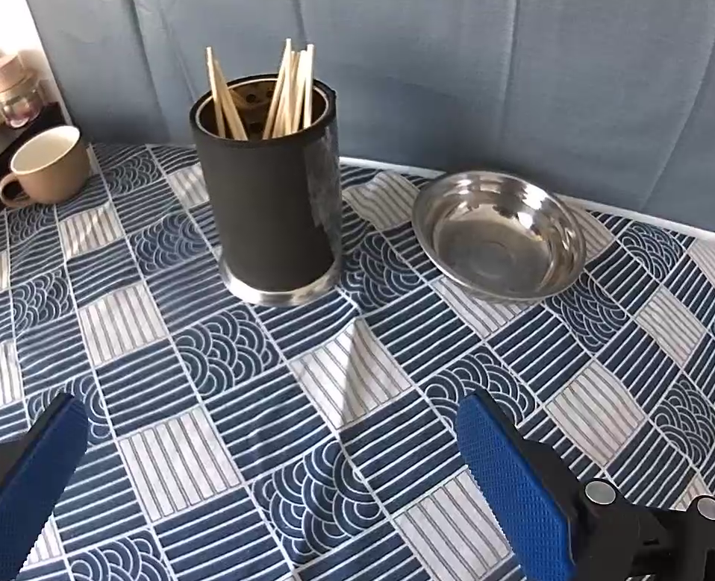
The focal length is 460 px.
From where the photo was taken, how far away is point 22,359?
338mm

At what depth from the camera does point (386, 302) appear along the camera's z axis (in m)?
0.400

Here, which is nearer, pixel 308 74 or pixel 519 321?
pixel 308 74

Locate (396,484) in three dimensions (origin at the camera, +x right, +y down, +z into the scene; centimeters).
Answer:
(3.2, 13.4, 30.0)

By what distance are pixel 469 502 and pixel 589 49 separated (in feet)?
1.284

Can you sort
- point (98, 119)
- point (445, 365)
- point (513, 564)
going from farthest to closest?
point (98, 119)
point (445, 365)
point (513, 564)

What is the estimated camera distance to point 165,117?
1.692ft

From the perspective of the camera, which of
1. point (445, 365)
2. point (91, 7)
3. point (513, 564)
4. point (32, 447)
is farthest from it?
point (91, 7)

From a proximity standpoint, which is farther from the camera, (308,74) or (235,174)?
(308,74)

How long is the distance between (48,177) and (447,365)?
47.4cm

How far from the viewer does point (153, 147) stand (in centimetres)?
54.9

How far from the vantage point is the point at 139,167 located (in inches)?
20.55

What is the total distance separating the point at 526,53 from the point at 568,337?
0.258m

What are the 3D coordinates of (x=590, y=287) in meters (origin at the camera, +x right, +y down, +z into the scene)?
(0.234, 0.000, 0.415)

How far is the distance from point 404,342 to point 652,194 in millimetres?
350

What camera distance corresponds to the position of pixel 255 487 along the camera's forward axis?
0.961 feet

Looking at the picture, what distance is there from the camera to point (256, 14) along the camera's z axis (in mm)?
389

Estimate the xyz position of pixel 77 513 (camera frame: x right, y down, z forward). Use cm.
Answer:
(-19.6, 17.0, 26.2)

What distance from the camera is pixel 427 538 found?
27.5 centimetres

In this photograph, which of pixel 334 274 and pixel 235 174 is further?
pixel 334 274

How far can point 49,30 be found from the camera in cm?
42.7

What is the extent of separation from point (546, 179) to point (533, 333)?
19.0 centimetres

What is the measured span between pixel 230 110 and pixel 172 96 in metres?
0.225
